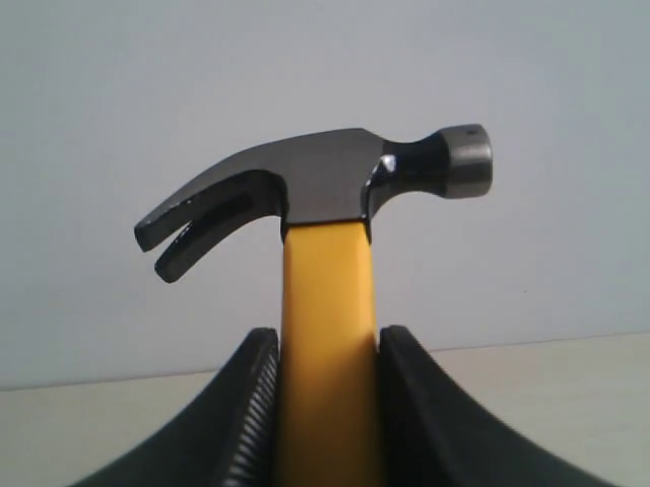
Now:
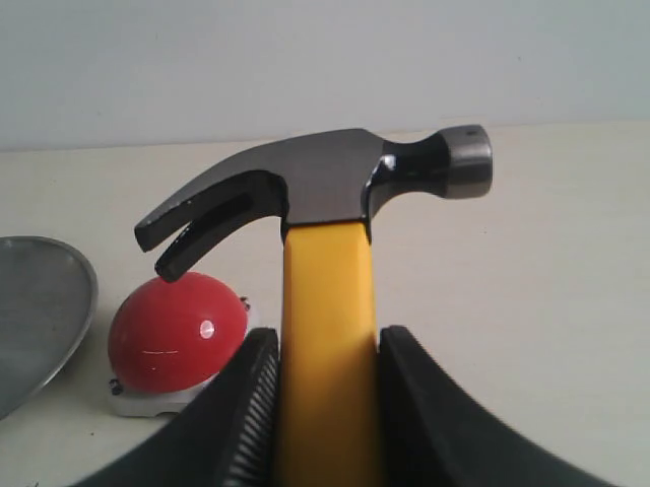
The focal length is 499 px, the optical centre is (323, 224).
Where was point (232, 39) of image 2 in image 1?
[213, 301]
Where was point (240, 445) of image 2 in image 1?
on the gripper
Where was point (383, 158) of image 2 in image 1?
moved
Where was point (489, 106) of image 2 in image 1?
[492, 339]
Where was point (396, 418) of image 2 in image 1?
on the gripper
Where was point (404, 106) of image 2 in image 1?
hidden
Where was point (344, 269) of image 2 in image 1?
moved
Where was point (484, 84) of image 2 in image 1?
[486, 323]
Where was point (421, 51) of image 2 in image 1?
[416, 301]
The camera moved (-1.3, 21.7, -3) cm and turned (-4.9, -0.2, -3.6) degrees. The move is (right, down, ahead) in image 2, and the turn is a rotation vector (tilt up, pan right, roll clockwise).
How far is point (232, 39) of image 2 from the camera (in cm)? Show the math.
In image 1: (213, 301)
Lens distortion: small
Corrected for the turn = (213, 301) rotated by (4.9, 0.2, 3.6) degrees = (213, 251)
Parallax in y = 251 − 39 = 212 px
Pixels from centre = 251 − 224 = 27 px
Depth = (focal length × move down − pixels from centre × move ahead) / parallax = (499 × 21.7 − 27 × (-3)) / 212 = (10828.3 − (-81)) / 212 = 10909.3 / 212 = 51.5 cm
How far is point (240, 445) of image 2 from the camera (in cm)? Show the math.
In image 1: it moves with the camera, so can't triangulate
Depth by eye ≈ 7.1 cm
